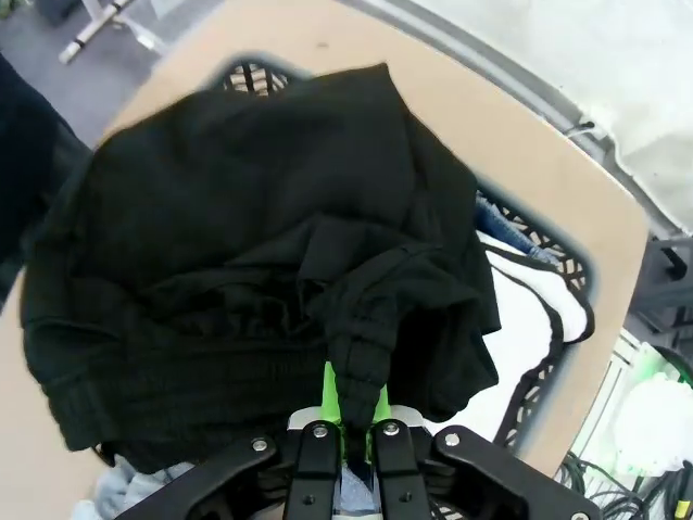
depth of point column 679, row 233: 54 in
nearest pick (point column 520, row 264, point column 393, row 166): Point column 393, row 166
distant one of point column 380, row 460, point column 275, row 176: Point column 275, row 176
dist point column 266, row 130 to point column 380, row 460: 5 in
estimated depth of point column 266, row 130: 6 in
